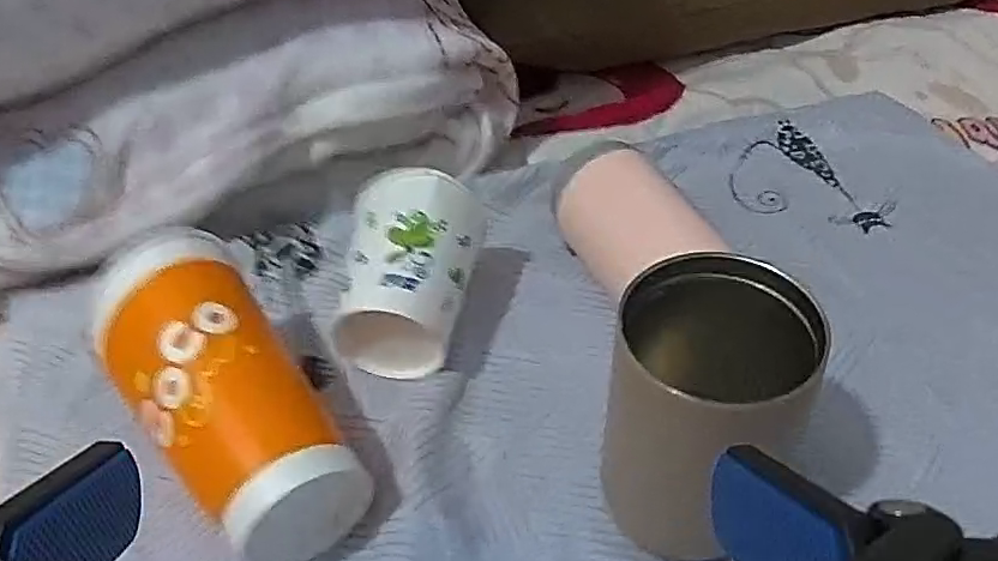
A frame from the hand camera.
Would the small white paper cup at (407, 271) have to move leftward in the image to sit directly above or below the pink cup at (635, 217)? no
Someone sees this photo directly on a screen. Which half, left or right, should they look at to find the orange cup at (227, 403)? left
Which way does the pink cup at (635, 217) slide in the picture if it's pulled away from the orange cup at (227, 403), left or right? right
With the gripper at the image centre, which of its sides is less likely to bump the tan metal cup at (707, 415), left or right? left
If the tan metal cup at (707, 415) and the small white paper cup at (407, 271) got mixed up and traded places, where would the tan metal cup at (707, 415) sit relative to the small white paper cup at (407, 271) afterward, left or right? left
